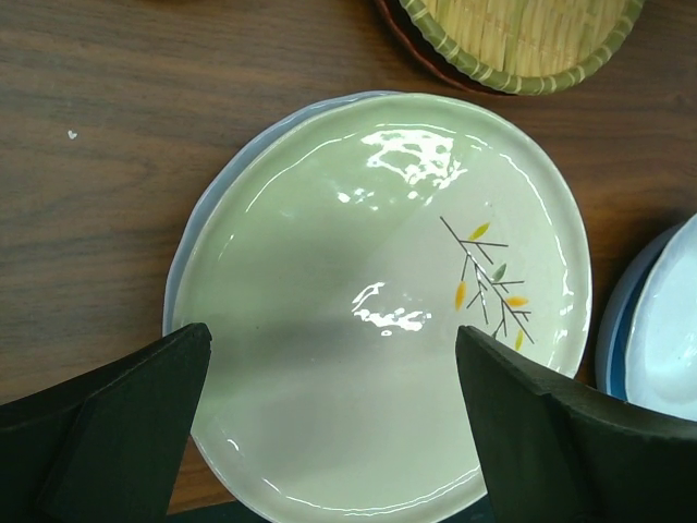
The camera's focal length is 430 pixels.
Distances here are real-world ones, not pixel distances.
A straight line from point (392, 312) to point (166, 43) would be 15.7 centimetres long.
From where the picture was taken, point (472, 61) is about 20.1 centimetres away.
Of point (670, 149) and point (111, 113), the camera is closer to point (111, 113).
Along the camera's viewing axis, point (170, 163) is 19.6 centimetres out.
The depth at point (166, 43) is 18.7 centimetres.
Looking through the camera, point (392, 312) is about 19.5 centimetres away.
